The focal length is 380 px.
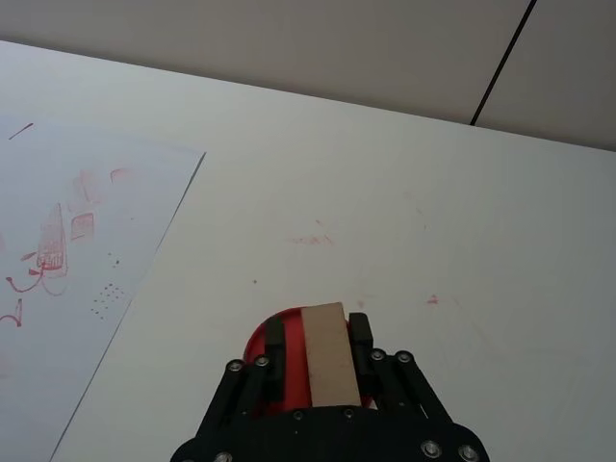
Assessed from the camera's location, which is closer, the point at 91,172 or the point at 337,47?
the point at 91,172

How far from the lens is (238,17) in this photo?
1.048 ft

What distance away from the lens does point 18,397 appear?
0.180 meters

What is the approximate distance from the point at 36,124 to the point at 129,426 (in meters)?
0.235

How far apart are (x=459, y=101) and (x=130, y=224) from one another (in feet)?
0.982

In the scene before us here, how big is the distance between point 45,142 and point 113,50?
0.134 metres

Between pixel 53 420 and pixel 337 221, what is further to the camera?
pixel 337 221

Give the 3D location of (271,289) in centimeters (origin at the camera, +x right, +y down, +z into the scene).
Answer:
(-2.1, 3.5, 23.0)

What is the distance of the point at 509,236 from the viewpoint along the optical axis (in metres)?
0.280

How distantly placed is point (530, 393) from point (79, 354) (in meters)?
0.246

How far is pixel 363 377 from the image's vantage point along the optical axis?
5.58 inches

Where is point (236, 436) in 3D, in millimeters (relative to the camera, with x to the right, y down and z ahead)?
(-19, 57, 104)

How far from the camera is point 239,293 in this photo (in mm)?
225

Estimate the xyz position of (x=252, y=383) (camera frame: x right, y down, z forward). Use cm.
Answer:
(-1.9, 5.4, 13.5)

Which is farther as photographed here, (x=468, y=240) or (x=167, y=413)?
(x=468, y=240)

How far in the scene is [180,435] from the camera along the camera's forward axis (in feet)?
0.591

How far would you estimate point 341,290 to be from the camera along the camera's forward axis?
235 millimetres

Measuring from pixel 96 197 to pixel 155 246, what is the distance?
57 mm

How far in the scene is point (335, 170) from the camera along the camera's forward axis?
295 mm

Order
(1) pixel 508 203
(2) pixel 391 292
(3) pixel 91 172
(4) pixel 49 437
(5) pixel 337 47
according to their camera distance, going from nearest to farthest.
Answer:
1. (4) pixel 49 437
2. (2) pixel 391 292
3. (3) pixel 91 172
4. (1) pixel 508 203
5. (5) pixel 337 47

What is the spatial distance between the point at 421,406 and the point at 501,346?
0.131 m

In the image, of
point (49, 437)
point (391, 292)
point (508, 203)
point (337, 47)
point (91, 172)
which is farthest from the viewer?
point (337, 47)

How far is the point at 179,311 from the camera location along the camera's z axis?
214 mm
